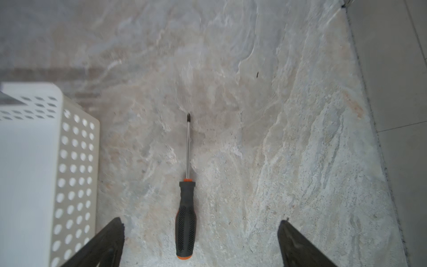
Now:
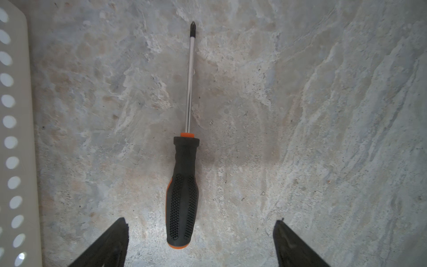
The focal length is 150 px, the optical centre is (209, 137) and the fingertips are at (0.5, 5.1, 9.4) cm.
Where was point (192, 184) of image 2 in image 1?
[192, 212]
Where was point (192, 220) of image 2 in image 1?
[193, 237]
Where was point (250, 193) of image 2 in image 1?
[234, 218]
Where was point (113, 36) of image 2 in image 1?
[143, 125]
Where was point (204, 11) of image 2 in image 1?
[195, 106]
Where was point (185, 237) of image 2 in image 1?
[188, 250]
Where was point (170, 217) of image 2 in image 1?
[177, 236]
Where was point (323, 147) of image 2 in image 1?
[284, 181]
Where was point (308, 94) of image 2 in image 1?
[266, 146]
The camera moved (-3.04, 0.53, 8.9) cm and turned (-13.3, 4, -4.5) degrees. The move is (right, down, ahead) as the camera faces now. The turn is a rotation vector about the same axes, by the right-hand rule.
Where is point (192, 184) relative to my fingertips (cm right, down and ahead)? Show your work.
Match in image 1: (192, 212)
Lens distortion: small
With the camera's turn undone = (192, 212) rotated by (13.3, -4, 4.5) degrees = (179, 171)
Disparity in x = 179 - 192 = -13 px
Pixels from centre = 179 - 209 = -30 px
Depth = (focal length * move right - pixels from centre * move ahead) / disparity = (150 * (-3.04) - (-30) * 8.9) / (-13) = (-456 - (-267)) / (-13) = -189 / (-13) = 14.5 cm
Right of the camera: about -1.6 cm
Down from the camera: about 4.2 cm
Offset = (right, down, depth) - fingertips = (-1.6, 4.2, 14.5) - (0.5, 5.1, 9.4) = (-2.1, -0.9, 5.1) cm
Between the fingers? no
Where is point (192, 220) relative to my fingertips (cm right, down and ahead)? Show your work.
Match in image 1: (193, 237)
Lens distortion: small, but non-square pixels can throw off triangulation
Depth: about 13.5 cm
Right of the camera: about -1.4 cm
Down from the camera: about 7.0 cm
Offset = (right, down, depth) - fingertips = (-1.4, 7.0, 13.5) - (0.5, 5.1, 9.4) = (-1.9, 1.9, 4.1) cm
Between the fingers? no
